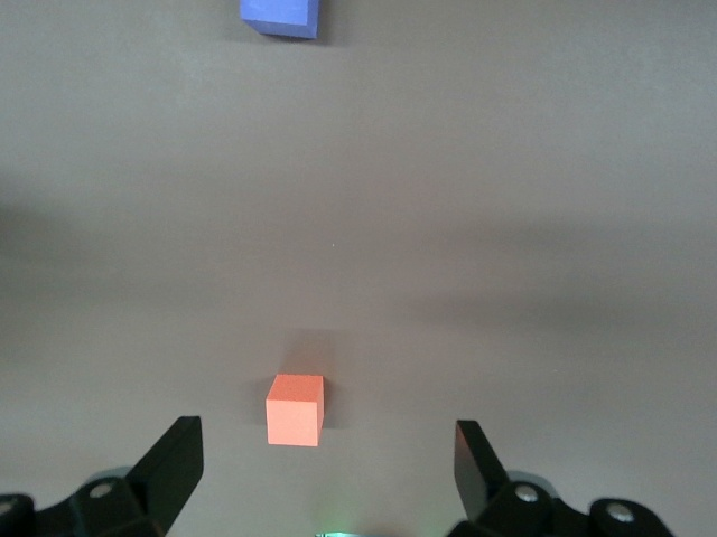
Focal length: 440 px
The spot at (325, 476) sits 61.3 centimeters from the camera.
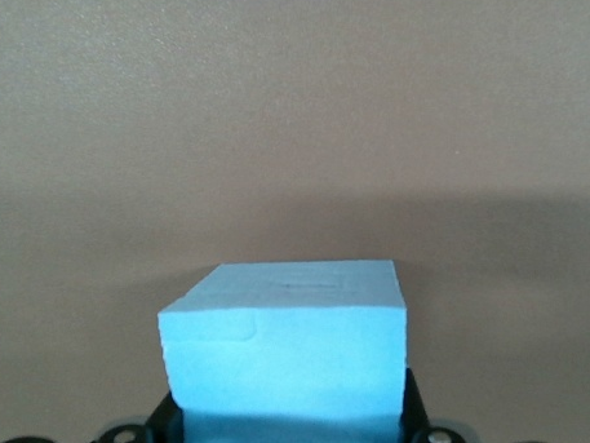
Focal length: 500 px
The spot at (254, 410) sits 12.9 centimeters from the camera.
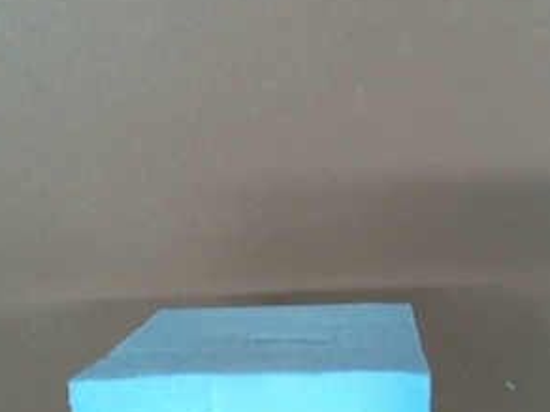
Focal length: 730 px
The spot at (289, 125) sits 22.1 centimeters from the camera.
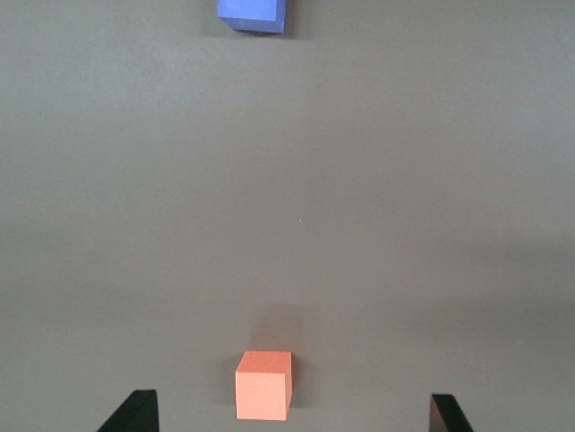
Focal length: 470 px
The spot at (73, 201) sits 60.4 centimeters from the camera.
